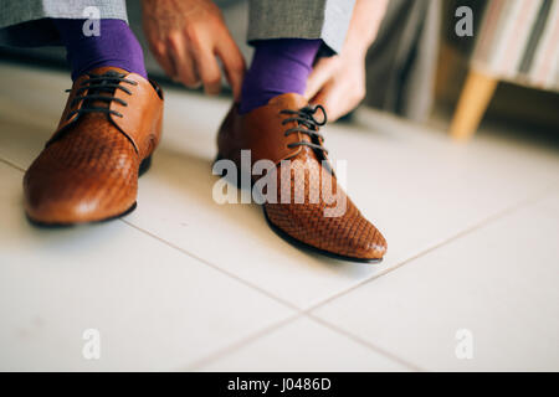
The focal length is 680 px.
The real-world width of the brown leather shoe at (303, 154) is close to 10 centimetres.
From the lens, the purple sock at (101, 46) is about 83 centimetres away.
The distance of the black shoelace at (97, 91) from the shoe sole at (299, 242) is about 30 centimetres.
